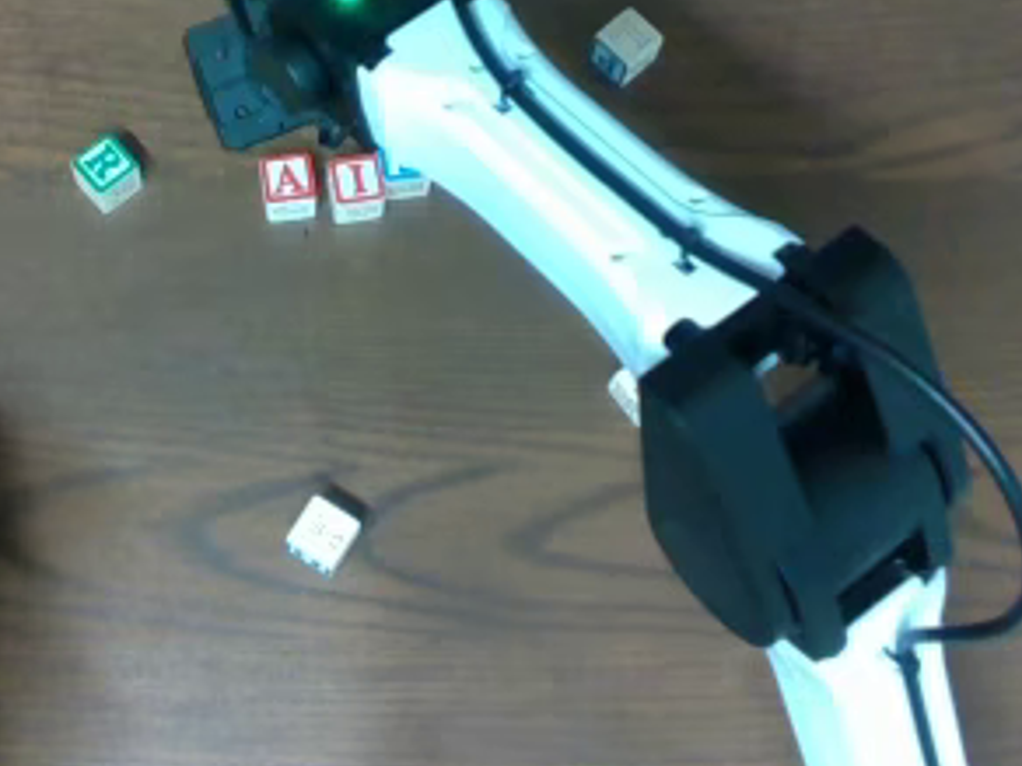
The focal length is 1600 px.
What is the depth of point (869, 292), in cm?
50.1
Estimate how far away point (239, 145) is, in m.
0.796
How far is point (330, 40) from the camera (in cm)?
61.0
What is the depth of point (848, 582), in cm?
53.4
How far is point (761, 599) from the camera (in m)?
0.518
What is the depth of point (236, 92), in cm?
79.4
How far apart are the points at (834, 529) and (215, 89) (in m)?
0.389
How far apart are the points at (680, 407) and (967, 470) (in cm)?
12.4
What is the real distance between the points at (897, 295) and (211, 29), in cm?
39.4
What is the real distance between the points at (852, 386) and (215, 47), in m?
0.369
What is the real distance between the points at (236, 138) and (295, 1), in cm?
17.6
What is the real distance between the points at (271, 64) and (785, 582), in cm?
28.0
